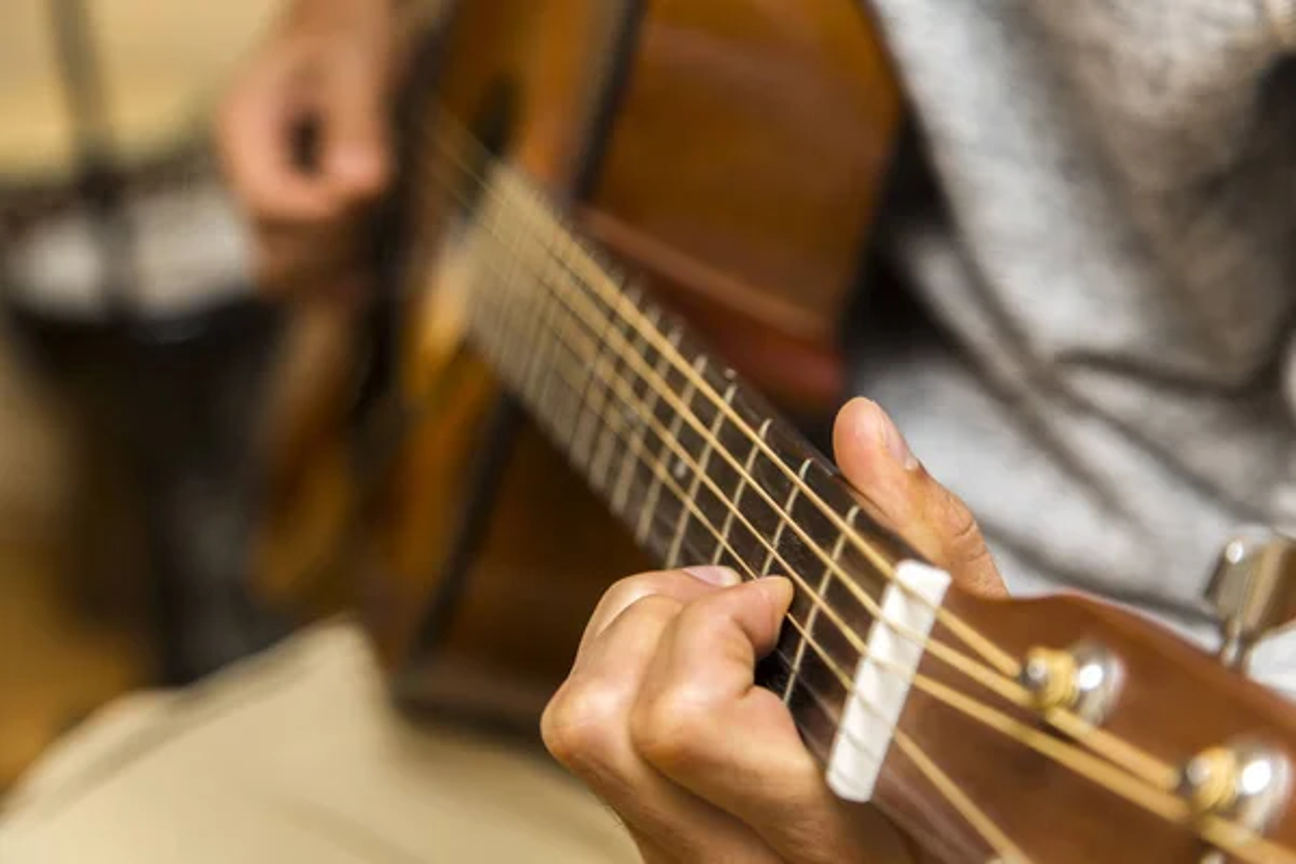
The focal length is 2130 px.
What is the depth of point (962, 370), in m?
0.660
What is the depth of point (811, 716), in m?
0.456
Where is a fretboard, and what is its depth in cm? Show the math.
Position in the image: (668, 428)
Endpoints: (474, 221), (862, 631)
Size in the image = sqrt((862 - 474)^2 + (631 - 221)^2) = 564 px
True size ≈ 14.9 cm
Depth = focal length * true size / size in the image = 2130 * 14.9 / 564 = 56.3 cm
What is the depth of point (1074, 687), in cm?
39.8
